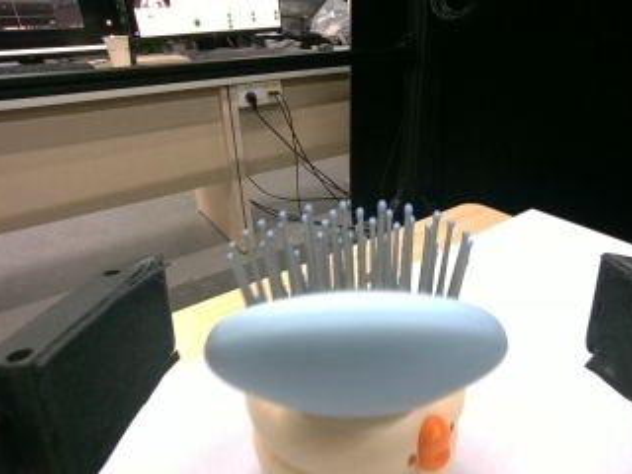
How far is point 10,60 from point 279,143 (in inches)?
36.72

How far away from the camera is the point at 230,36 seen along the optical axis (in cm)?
182.2

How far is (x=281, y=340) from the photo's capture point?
0.08 m

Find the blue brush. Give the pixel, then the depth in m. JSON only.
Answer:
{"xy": [354, 350], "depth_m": 0.080}

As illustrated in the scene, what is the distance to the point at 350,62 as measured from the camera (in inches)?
47.66

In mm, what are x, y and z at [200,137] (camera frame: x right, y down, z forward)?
(-413, -360, 1577)

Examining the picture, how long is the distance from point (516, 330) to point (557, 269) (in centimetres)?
12.5

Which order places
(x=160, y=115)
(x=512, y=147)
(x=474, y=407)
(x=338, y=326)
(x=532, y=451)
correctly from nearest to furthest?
(x=338, y=326) < (x=532, y=451) < (x=474, y=407) < (x=512, y=147) < (x=160, y=115)

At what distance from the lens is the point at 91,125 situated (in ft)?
4.53

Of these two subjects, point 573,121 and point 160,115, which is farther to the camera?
point 160,115

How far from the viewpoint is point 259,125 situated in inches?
65.07

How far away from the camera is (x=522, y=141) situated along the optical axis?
1.12 m

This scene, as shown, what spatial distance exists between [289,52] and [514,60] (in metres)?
0.90

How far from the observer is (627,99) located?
0.87 m

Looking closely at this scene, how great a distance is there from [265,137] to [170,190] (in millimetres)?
407

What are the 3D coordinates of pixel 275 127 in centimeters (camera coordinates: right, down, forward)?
(-15.4, -42.6, 168.3)

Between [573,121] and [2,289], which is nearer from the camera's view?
[573,121]

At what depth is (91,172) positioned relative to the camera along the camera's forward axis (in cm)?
143.1
